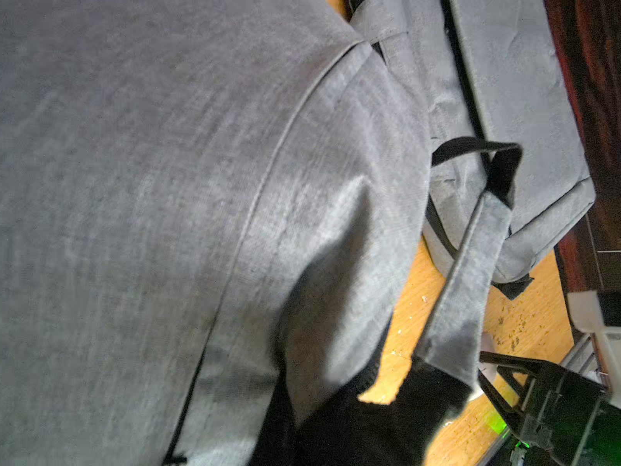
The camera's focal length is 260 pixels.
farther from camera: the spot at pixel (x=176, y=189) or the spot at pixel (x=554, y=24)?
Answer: The spot at pixel (x=554, y=24).
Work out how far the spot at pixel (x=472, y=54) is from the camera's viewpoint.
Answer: ~26.6 cm.
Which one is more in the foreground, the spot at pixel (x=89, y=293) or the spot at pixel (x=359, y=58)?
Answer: The spot at pixel (x=89, y=293).
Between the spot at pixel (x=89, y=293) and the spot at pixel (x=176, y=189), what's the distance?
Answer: ~3.4 cm.
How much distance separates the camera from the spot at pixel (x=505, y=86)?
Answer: ~29.5 cm.
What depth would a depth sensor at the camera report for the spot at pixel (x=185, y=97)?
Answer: ~6.9 cm.
